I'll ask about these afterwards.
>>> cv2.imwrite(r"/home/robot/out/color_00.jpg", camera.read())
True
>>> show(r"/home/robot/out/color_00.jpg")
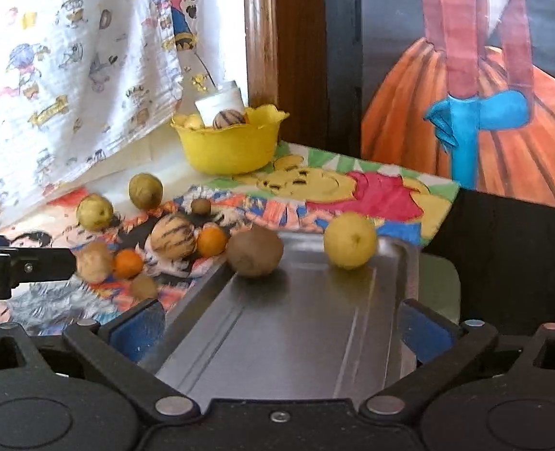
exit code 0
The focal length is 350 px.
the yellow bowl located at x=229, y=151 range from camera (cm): 57.7
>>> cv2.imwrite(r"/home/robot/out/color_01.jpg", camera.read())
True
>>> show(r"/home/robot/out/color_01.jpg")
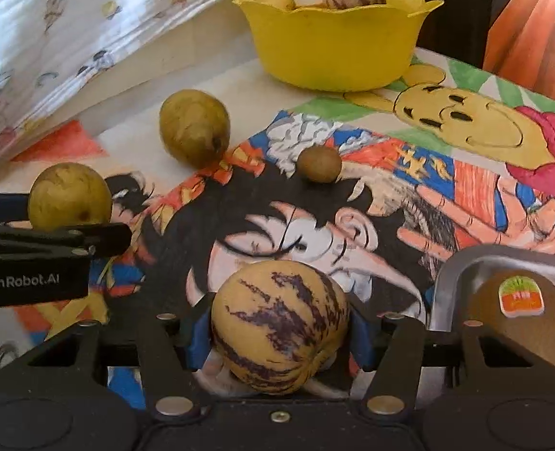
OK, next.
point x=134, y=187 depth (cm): 24.7
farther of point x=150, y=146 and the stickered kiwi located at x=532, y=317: point x=150, y=146
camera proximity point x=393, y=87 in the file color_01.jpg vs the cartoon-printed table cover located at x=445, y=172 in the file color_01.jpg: cartoon-printed table cover located at x=445, y=172 in the file color_01.jpg
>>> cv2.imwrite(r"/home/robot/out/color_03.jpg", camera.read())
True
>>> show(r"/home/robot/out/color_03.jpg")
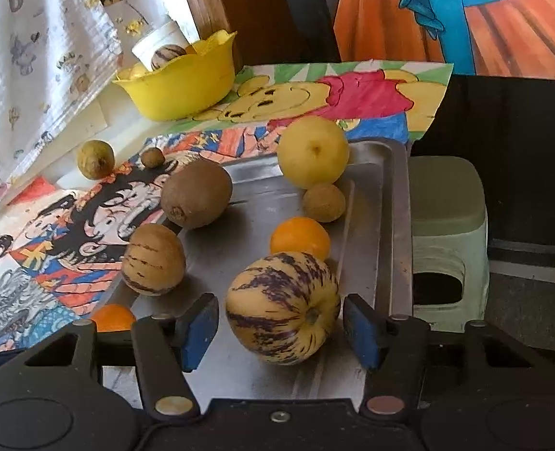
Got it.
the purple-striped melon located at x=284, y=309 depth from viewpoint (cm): 11.8
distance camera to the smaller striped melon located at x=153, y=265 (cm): 20.9
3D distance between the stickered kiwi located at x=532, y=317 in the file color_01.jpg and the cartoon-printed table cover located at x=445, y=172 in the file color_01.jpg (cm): 14.0
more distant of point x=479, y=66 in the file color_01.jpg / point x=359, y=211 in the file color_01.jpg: point x=479, y=66 in the file color_01.jpg
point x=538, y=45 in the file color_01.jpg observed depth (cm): 44.6
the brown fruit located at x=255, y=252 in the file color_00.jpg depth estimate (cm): 34.0
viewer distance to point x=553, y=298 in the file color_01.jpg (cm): 10.5
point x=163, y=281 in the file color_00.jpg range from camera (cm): 36.2
